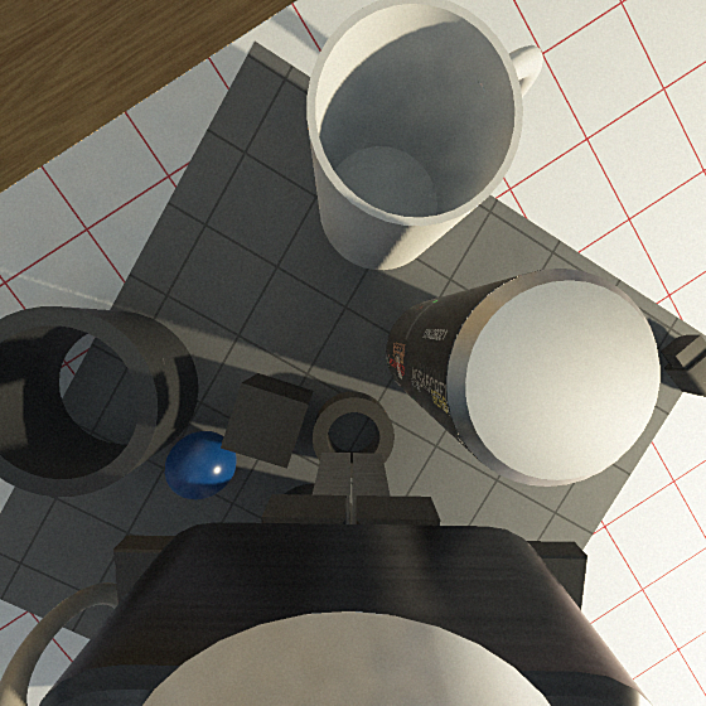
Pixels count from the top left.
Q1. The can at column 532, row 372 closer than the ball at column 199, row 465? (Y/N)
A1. Y

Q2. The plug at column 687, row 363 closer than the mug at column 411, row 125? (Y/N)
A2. N

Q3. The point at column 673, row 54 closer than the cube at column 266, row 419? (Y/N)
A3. N

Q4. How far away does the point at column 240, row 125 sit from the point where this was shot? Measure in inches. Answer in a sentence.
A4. The range from the camera to the point at column 240, row 125 is 7.7 inches.

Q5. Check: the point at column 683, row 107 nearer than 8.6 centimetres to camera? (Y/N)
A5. N

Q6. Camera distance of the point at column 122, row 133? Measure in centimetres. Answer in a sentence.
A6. Seen from the camera, the point at column 122, row 133 lies at a depth of 19.4 centimetres.

